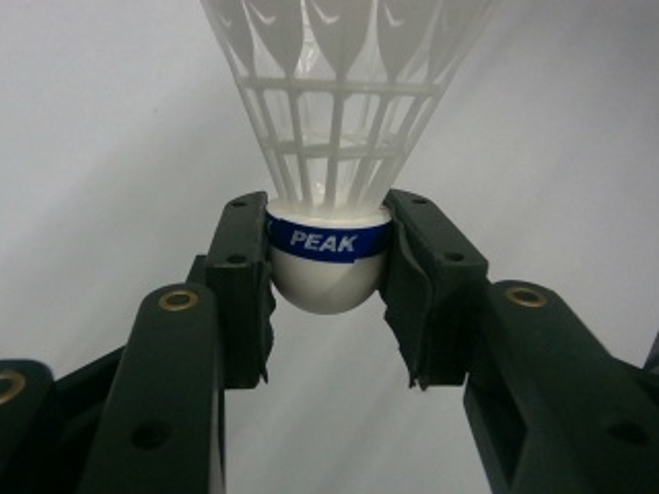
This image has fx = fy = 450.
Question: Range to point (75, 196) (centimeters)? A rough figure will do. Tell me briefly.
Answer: Roughly 17 cm.

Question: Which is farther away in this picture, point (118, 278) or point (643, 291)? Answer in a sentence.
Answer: Point (643, 291) sits farther back.

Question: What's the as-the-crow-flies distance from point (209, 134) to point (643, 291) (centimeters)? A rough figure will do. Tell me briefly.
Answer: Just about 20 cm.

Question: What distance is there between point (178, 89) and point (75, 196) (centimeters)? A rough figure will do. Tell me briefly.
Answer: Estimated: 7 cm.

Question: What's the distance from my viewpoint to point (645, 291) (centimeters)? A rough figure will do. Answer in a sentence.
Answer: The depth is 20 cm.

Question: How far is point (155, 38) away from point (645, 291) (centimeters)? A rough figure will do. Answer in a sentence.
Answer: I get 25 cm.

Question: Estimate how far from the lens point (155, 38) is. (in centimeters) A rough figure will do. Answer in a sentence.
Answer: The depth is 20 cm.

